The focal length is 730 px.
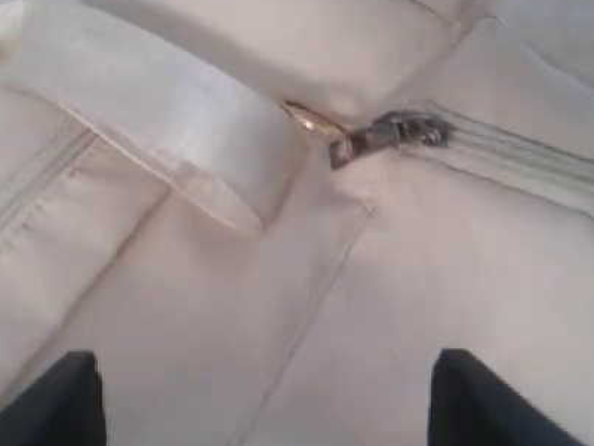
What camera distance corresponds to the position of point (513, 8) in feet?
0.904

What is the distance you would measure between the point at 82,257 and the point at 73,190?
0.022 meters

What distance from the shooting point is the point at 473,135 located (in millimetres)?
259

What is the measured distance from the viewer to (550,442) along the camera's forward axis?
0.293 ft

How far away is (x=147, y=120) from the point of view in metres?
0.238

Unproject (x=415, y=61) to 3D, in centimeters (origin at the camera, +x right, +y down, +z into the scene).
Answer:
(4.4, -6.1, 27.6)

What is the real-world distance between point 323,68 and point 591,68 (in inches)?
3.77

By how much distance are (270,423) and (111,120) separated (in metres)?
0.110

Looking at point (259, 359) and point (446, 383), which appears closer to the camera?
point (446, 383)

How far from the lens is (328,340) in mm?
246

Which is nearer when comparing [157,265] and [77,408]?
[77,408]

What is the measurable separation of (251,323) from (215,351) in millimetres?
15

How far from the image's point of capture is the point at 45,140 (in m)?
0.238

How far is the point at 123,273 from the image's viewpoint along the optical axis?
236 millimetres

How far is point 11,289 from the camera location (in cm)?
21.9

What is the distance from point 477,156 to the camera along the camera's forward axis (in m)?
0.258

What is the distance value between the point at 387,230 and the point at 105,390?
4.31 inches

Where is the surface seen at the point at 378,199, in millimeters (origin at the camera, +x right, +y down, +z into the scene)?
(29, -9, 263)

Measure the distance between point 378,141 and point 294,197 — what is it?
36mm

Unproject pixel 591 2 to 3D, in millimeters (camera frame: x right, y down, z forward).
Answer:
(108, -81, 276)

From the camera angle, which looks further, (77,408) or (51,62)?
(51,62)
